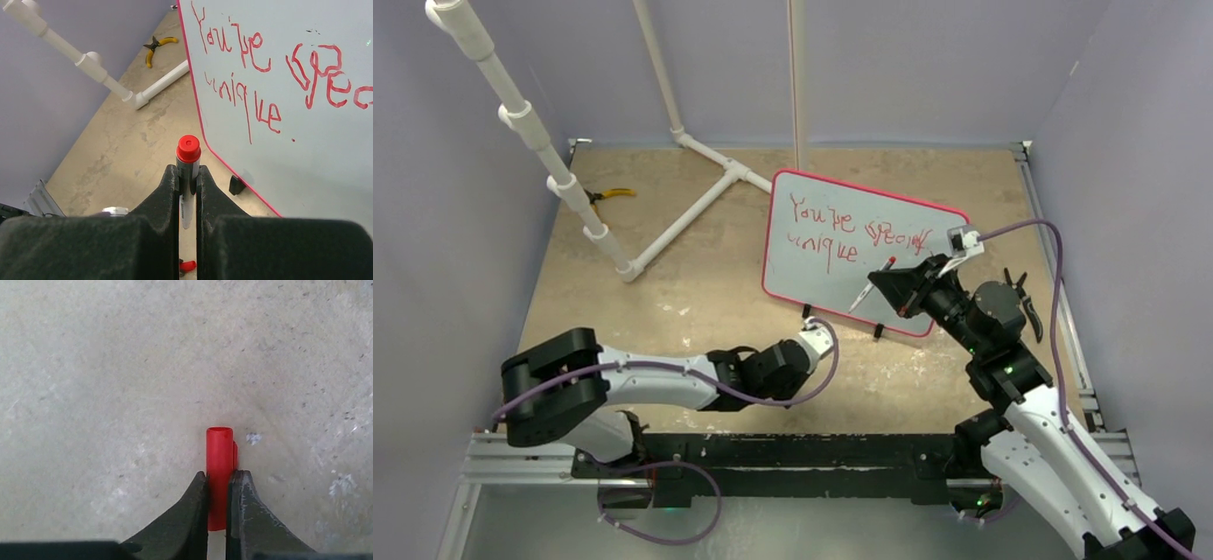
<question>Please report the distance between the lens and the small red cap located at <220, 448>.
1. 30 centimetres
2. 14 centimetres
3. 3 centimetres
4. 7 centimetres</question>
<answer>2</answer>
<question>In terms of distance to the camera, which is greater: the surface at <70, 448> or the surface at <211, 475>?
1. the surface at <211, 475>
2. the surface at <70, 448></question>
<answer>2</answer>
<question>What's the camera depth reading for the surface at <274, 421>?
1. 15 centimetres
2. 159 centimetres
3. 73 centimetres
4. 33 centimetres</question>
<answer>1</answer>
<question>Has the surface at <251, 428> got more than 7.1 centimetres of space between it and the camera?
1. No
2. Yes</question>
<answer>2</answer>
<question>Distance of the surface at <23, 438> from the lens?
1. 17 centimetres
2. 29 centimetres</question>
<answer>1</answer>
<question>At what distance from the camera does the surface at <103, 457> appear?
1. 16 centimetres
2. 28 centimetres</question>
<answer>1</answer>
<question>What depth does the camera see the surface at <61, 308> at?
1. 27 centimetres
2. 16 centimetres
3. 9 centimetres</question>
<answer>2</answer>
